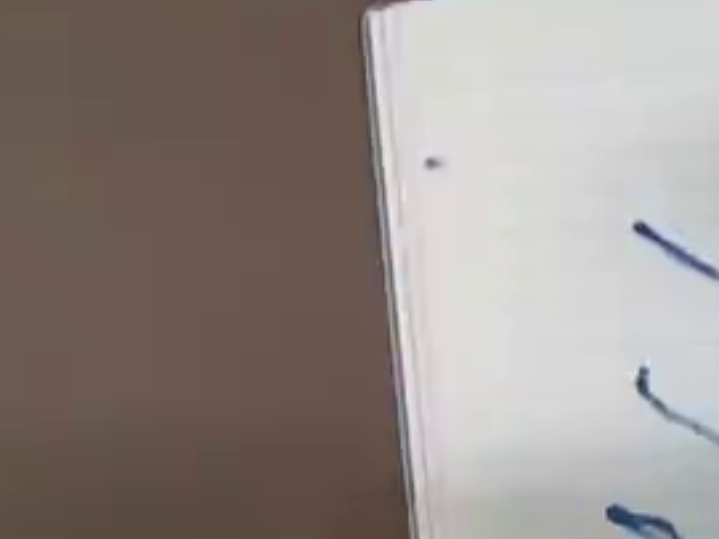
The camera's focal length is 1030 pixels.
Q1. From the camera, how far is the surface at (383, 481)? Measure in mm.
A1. About 223 millimetres from the camera.

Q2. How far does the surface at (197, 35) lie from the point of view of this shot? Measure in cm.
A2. The depth is 22.4 centimetres.

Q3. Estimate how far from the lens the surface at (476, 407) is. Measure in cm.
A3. Maybe 21.6 centimetres.

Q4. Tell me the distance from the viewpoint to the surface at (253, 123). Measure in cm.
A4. 22.3 centimetres or so.

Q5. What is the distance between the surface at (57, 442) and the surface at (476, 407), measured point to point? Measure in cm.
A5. ~9.3 centimetres

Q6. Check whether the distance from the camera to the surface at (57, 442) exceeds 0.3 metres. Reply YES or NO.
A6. NO

